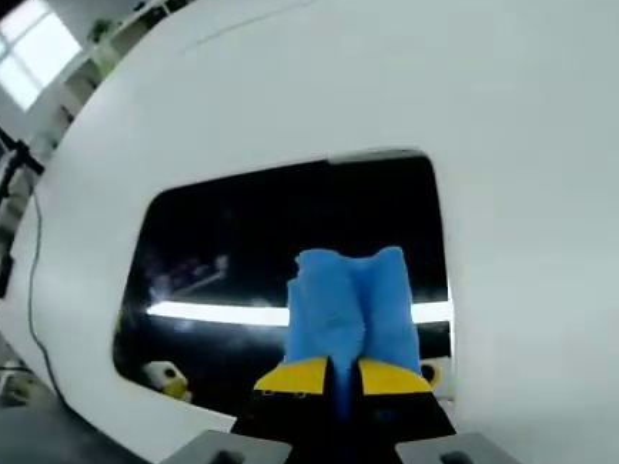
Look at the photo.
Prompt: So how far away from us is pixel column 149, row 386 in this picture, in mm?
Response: Roughly 159 millimetres.

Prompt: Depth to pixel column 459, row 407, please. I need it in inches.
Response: Estimated at 4.1 inches.

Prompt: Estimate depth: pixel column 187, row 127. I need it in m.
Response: Its depth is about 0.293 metres.

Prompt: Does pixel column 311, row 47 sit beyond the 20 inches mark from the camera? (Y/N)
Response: N

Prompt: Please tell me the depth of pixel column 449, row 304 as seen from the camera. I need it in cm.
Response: Estimated at 12.5 centimetres.

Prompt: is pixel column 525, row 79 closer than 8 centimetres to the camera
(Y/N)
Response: N

